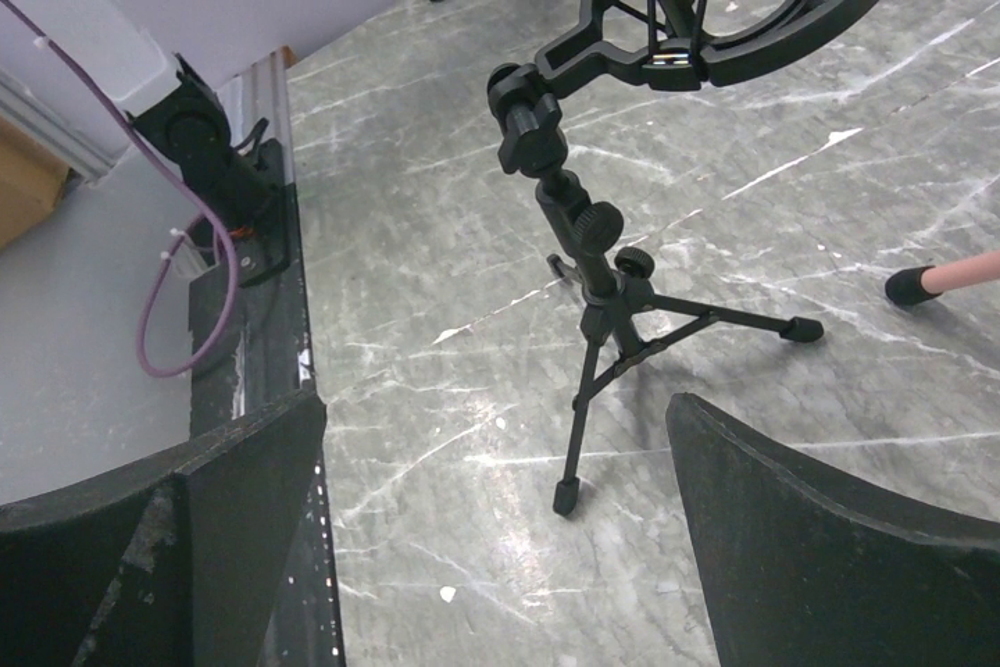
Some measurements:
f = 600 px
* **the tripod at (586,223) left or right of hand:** Right
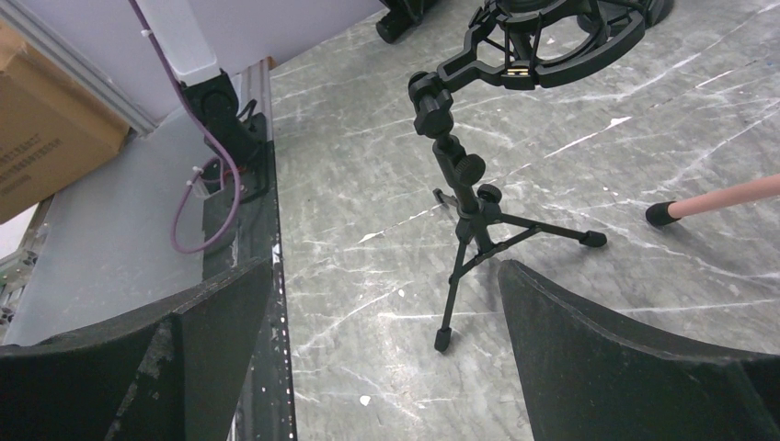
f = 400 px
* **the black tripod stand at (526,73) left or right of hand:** Right
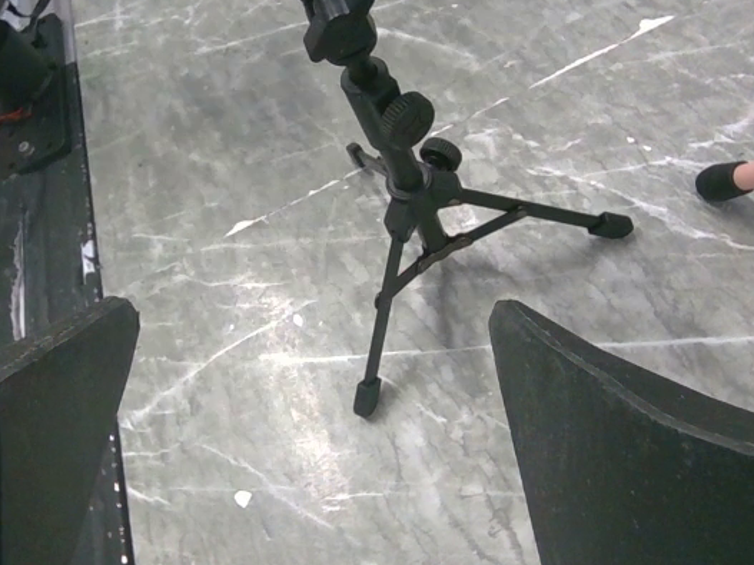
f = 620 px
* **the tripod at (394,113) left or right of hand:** Right
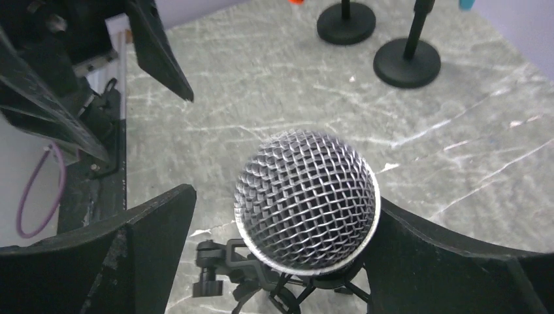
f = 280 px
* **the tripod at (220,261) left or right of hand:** Left
